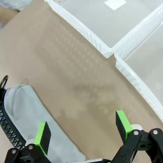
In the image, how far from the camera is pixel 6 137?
25.3cm

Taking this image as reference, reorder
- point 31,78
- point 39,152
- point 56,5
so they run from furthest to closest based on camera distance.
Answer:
point 31,78, point 56,5, point 39,152

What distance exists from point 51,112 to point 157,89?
0.230 metres

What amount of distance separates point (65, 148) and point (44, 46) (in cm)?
22.8

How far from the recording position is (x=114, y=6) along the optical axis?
26.0cm

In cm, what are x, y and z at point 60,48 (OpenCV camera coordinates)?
(-4.7, -7.4, 26.5)

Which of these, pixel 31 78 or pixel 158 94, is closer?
pixel 158 94

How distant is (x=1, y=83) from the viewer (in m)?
0.183

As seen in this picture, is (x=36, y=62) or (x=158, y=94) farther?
(x=36, y=62)

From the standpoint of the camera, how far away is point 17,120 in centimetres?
19.4

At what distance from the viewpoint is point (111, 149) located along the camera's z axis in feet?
0.738

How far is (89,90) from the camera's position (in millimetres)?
246

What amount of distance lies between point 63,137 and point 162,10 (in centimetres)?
32.2

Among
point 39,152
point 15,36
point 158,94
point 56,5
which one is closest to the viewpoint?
point 39,152

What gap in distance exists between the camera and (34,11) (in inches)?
11.38

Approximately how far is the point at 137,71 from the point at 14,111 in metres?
0.249

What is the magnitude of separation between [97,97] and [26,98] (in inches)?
5.71

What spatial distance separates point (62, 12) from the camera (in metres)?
0.196

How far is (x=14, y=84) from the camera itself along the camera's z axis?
26.7cm

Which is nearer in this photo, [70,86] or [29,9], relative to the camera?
[70,86]

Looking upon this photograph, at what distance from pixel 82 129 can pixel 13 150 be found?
0.172 metres

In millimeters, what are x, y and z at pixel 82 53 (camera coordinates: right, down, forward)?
(1, -59, 257)

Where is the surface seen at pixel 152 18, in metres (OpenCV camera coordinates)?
(0.127, -0.113, 0.176)
